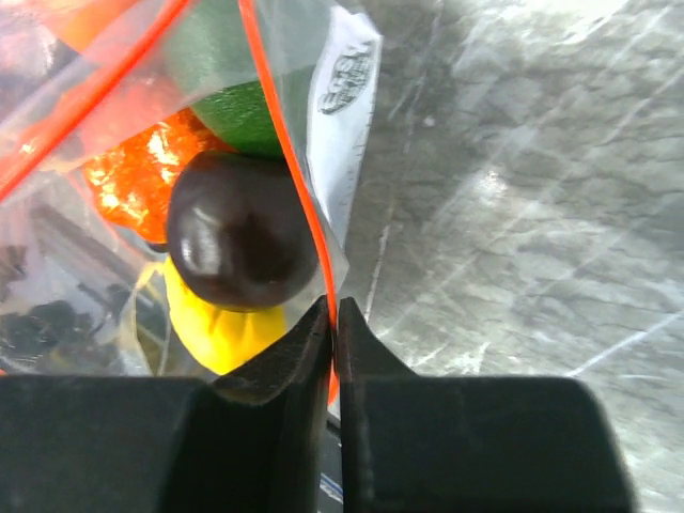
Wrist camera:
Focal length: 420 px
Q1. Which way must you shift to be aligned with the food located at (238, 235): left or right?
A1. left

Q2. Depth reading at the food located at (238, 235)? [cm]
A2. 14.8 cm

